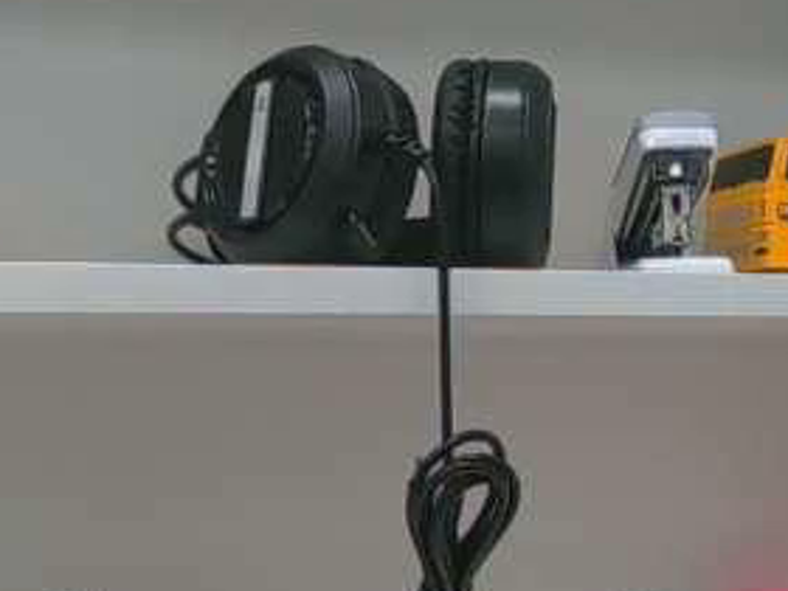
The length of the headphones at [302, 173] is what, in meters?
0.156
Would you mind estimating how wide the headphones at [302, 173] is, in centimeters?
8.5
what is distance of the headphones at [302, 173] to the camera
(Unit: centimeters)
43.7
